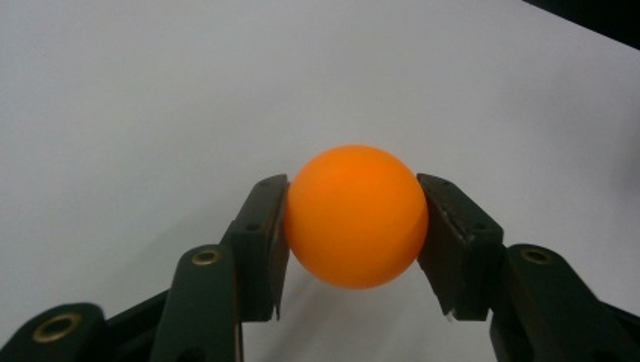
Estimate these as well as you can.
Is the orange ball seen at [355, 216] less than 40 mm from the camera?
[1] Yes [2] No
2
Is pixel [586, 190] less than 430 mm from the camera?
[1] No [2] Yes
2
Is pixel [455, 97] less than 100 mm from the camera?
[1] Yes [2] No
2
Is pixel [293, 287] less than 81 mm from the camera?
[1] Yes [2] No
2
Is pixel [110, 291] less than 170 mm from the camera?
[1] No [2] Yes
2
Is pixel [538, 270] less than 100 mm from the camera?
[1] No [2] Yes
2
